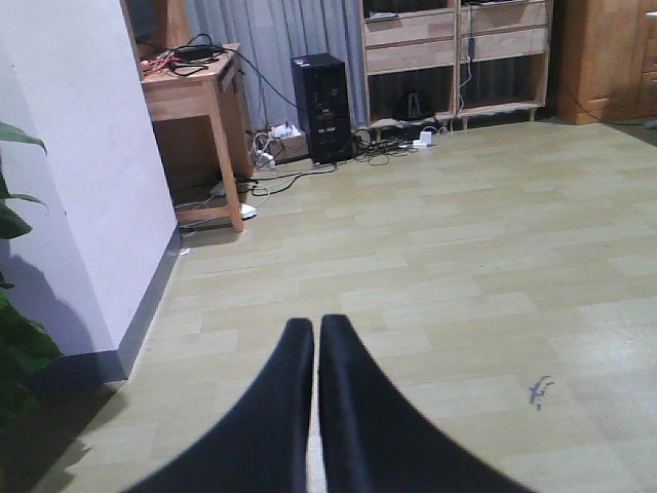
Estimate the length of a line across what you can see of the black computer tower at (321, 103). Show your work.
True size ~ 64.3 cm
Edge pixels: (316, 55), (329, 161)
Size in the image = sqrt((329 - 316)**2 + (161 - 55)**2) = 107 px
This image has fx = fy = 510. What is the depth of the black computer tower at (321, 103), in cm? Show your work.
Distance = focal length * true size / size in the image = 510 * 64.3 / 107 = 306.5 cm
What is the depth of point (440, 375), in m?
1.395
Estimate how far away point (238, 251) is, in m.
2.202
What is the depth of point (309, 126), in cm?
306.0
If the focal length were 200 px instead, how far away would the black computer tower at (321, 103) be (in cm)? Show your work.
Distance = focal length * true size / size in the image = 200 * 64.3 / 107 = 120.2 cm
